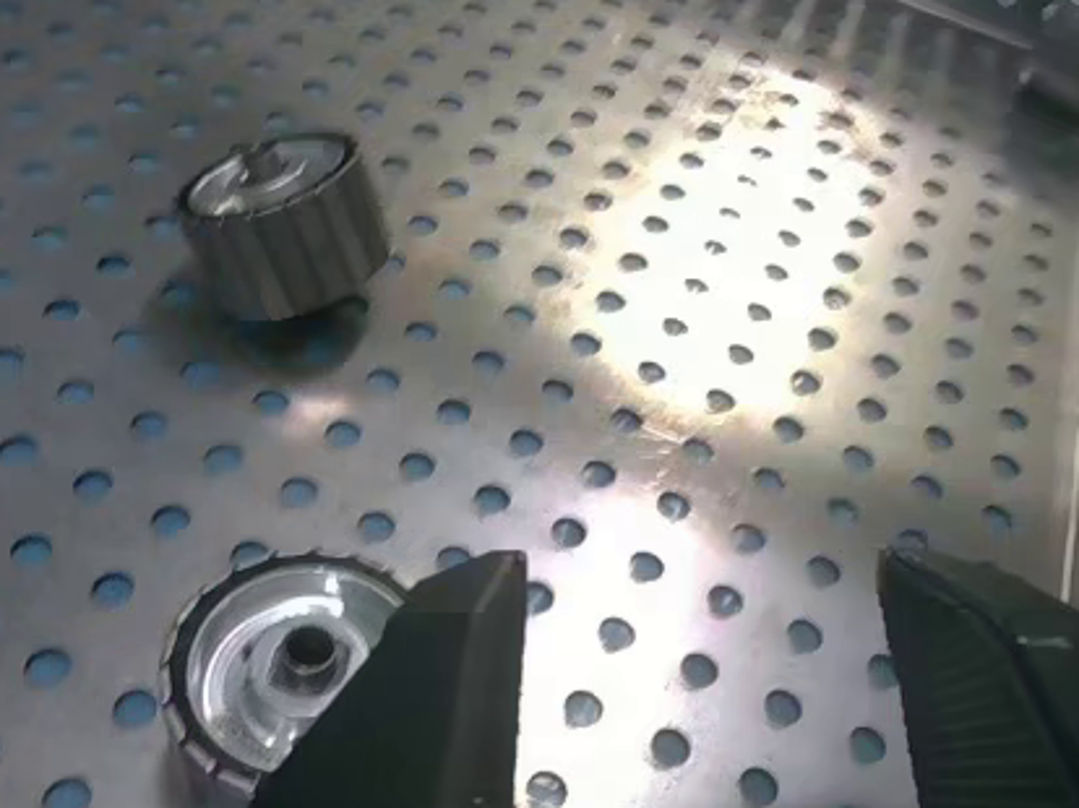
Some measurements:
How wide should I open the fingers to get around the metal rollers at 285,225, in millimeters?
My estimate is 32 mm.
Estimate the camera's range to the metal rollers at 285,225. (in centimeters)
The metal rollers at 285,225 sits about 16.8 cm away.
